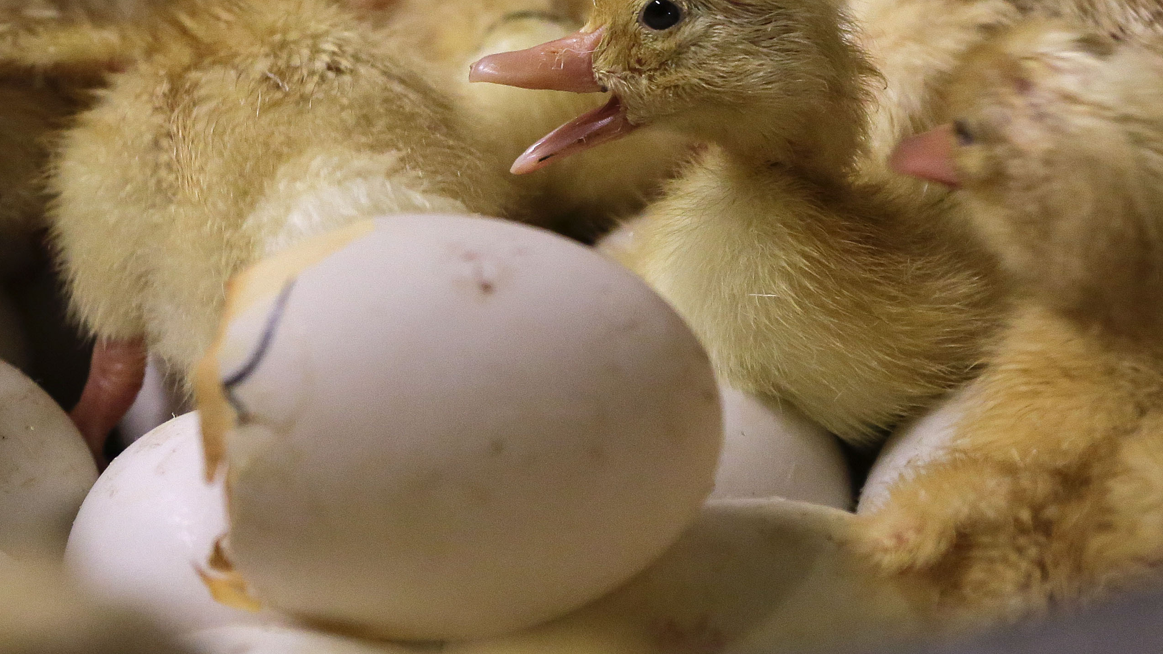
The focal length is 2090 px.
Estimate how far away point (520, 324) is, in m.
0.234
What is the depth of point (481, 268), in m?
0.238
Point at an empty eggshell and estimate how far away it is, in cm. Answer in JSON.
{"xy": [452, 427], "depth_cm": 22.9}
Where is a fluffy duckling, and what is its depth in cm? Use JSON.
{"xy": [765, 178], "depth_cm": 29.2}
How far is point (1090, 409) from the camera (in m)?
0.257
